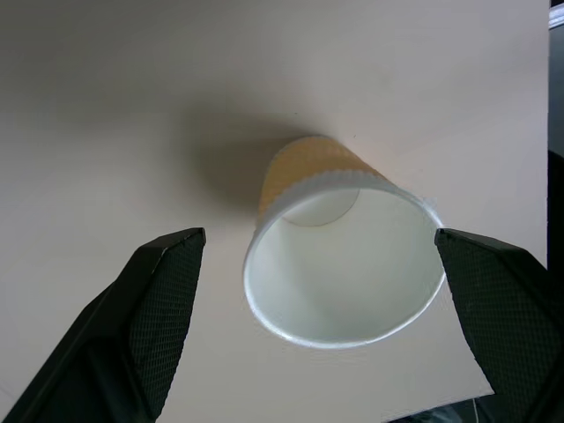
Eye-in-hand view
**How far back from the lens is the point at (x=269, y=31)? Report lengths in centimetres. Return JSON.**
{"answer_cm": 17.5}

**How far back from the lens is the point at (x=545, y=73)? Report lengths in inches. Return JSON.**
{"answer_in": 7.8}

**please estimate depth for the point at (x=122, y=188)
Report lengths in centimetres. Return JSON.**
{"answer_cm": 20.9}

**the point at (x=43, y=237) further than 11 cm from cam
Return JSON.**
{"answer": true}

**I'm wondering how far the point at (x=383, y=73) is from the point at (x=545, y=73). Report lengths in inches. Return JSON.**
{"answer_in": 3.8}

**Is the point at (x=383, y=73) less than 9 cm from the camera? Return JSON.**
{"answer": false}

